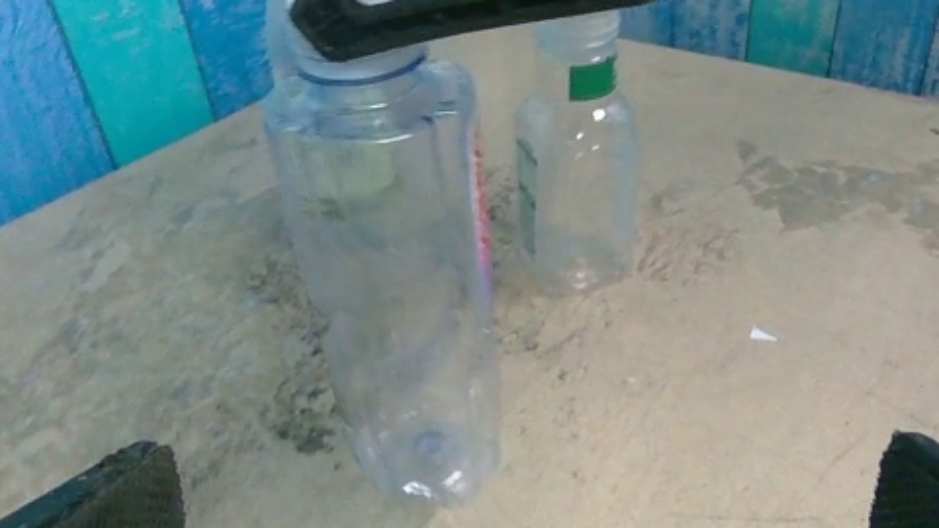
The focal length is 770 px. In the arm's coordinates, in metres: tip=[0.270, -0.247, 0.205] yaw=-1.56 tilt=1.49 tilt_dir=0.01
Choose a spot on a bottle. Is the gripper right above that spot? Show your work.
Bottle: pixel (576, 126)
Spot straight below the gripper: below the image
Gap right in the image ≈ 0.022 m
Gap up in the image ≈ 0.284 m
Image right, in the arm's axes = (cos(yaw), sin(yaw)) = (cos(-1.56), sin(-1.56)) = (0.011, -1.000)
Image up, in the arm's axes = (-sin(yaw), cos(yaw)) = (1.000, 0.011)
Move = gap right × image right + gap up × image up = 0.022 × (0.011, -1.000) + 0.284 × (1.000, 0.011) = (0.284, -0.019) m
Target = tip + move = (0.270, -0.247) + (0.284, -0.019) = (0.554, -0.266) m
Length of the move = √(0.284² + (-0.019)²) = 0.285 m
Lined up (within 0.02 m)? 0.285 ≥ 0.02, so no
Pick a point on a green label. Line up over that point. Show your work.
Green label: pixel (527, 165)
Spot straight below the gripper: below the image
Gap right in the image ≈ -0.004 m
Gap up in the image ≈ 0.293 m
Image right, in the arm's axes = (cos(yaw), sin(yaw)) = (cos(-1.56), sin(-1.56)) = (0.011, -1.000)
Image up, in the arm's axes = (-sin(yaw), cos(yaw)) = (1.000, 0.011)
Move = gap right × image right + gap up × image up = -0.004 × (0.011, -1.000) + 0.293 × (1.000, 0.011) = (0.293, 0.007) m
Target = tip + move = (0.270, -0.247) + (0.293, 0.007) = (0.563, -0.240) m
Length of the move = √(0.293² + 0.007²) = 0.293 m
Lined up before moving (within 0.02 m)? 0.293 ≥ 0.02, so no
